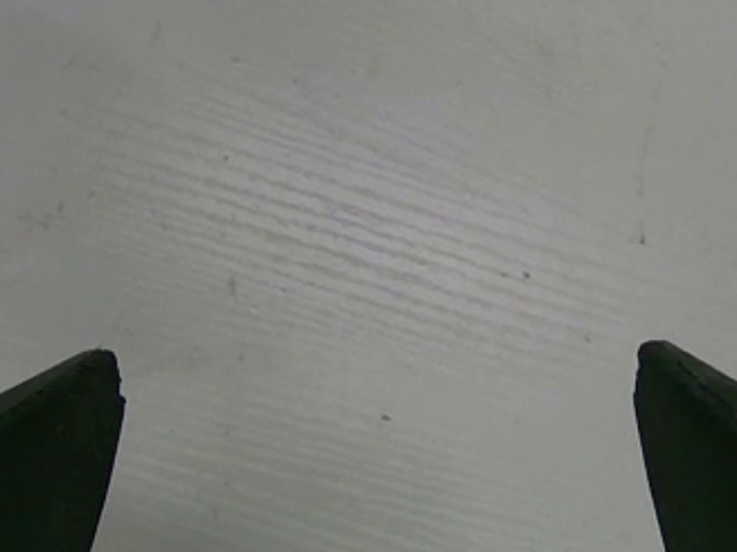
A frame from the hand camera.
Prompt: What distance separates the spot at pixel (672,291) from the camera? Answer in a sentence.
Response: In this image, the depth of the spot at pixel (672,291) is roughly 27.7 cm.

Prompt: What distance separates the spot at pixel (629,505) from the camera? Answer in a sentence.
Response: In this image, the depth of the spot at pixel (629,505) is roughly 26.6 cm.

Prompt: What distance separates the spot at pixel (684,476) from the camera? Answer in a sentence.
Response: In this image, the depth of the spot at pixel (684,476) is roughly 12.1 cm.

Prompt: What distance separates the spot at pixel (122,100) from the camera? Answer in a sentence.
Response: In this image, the depth of the spot at pixel (122,100) is roughly 24.7 cm.

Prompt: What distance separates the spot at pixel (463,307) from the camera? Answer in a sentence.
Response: In this image, the depth of the spot at pixel (463,307) is roughly 26.1 cm.

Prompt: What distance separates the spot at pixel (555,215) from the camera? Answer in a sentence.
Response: In this image, the depth of the spot at pixel (555,215) is roughly 27.1 cm.

